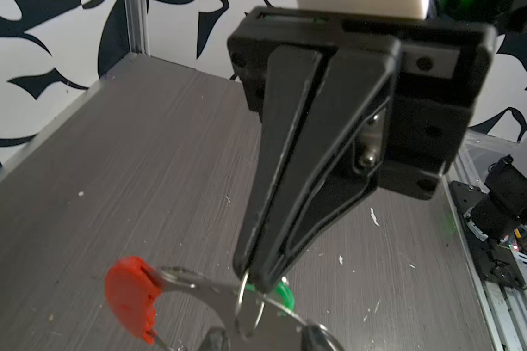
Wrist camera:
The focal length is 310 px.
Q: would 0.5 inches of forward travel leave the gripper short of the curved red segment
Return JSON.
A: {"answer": true}
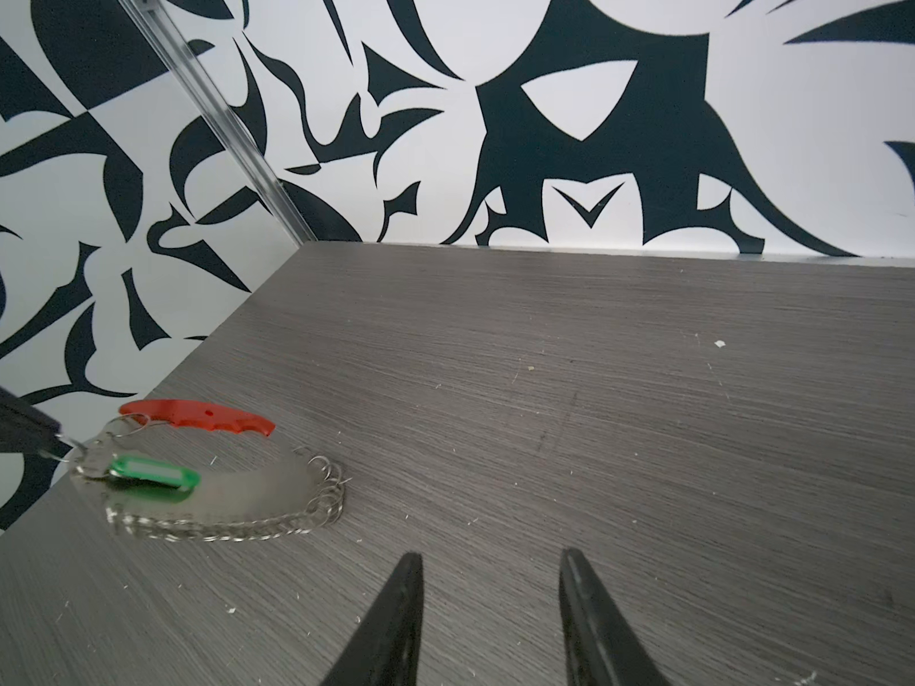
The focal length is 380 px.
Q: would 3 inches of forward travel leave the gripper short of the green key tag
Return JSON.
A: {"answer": true}
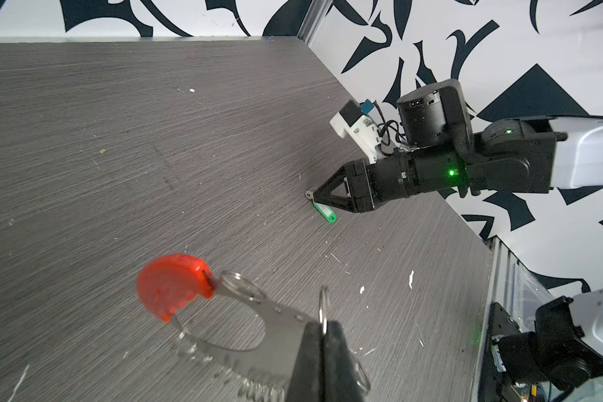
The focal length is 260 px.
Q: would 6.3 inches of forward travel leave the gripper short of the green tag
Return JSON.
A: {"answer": true}
